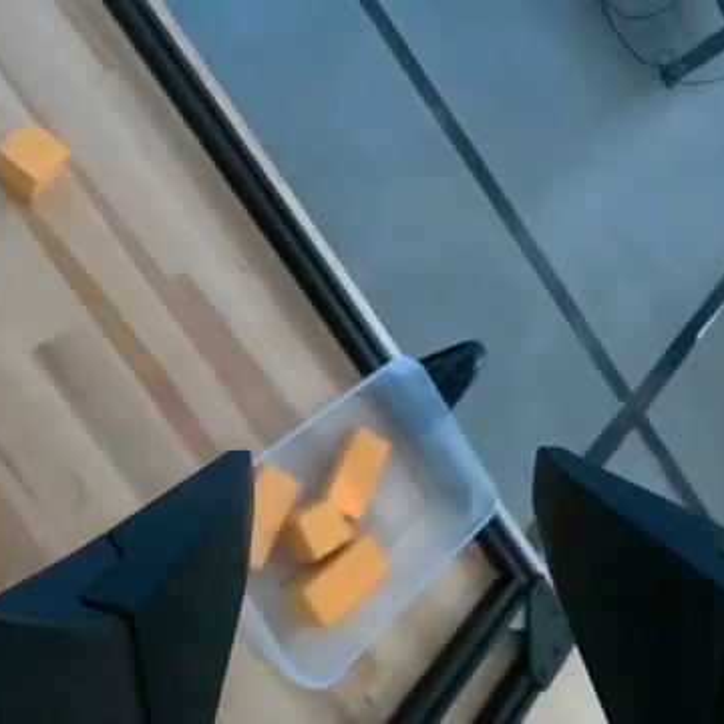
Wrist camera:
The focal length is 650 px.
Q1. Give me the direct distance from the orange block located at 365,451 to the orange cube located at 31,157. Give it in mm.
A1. roughly 285 mm

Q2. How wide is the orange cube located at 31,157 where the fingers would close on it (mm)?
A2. 44 mm or so.

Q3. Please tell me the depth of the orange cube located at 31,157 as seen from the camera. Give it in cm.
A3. Somewhere near 38.4 cm.

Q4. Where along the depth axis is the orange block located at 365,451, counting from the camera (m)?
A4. The camera is 0.466 m from the orange block located at 365,451.

